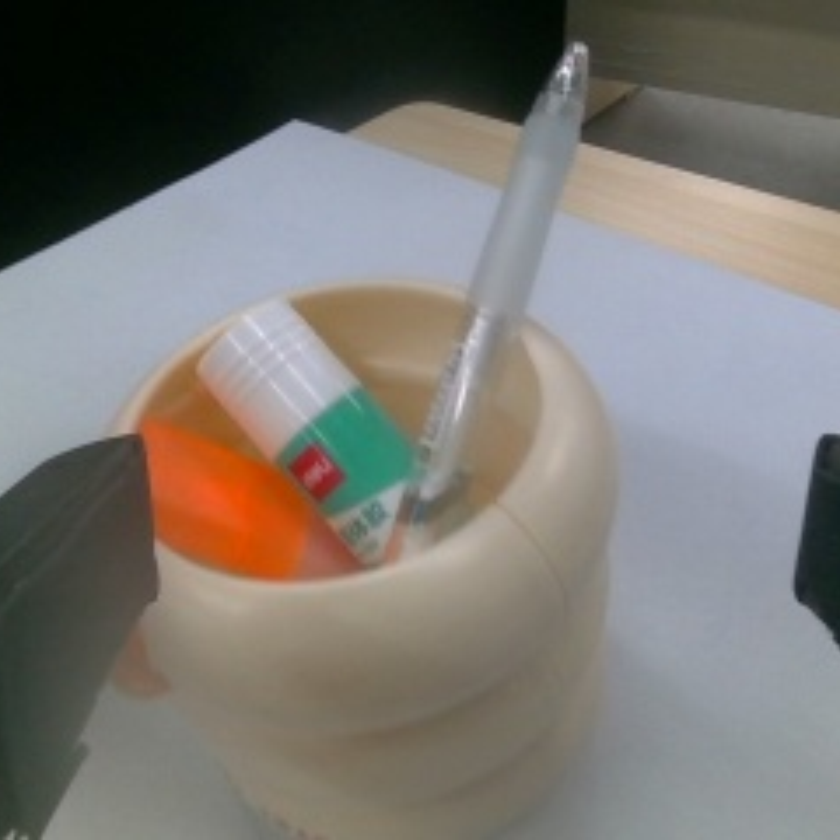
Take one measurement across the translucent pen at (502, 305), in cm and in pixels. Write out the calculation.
True span ≈ 1.1 cm
Edges: (471, 296), (524, 312)
Apparent span = sqrt((524 - 471)^2 + (312 - 296)^2) = 55 px
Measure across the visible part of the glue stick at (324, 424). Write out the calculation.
True span ≈ 2.2 cm
Edges: (281, 464), (362, 391)
Apparent span = sqrt((362 - 281)^2 + (464 - 391)^2) = 109 px
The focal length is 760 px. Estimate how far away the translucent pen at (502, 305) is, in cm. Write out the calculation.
Distance = focal length * true span / apparent span = 760 * 1.1 / 55 = 15.2 cm
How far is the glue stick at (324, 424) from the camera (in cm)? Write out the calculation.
Distance = focal length * true span / apparent span = 760 * 2.2 / 109 = 15.3 cm
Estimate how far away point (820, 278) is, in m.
0.335
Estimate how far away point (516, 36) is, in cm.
115.5
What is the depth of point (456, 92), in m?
1.111
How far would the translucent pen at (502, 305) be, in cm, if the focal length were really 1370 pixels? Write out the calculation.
Distance = focal length * true span / apparent span = 1370 * 1.1 / 55 = 27.4 cm
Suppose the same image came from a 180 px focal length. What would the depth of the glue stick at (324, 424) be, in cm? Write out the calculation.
Distance = focal length * true span / apparent span = 180 * 2.2 / 109 = 3.6 cm
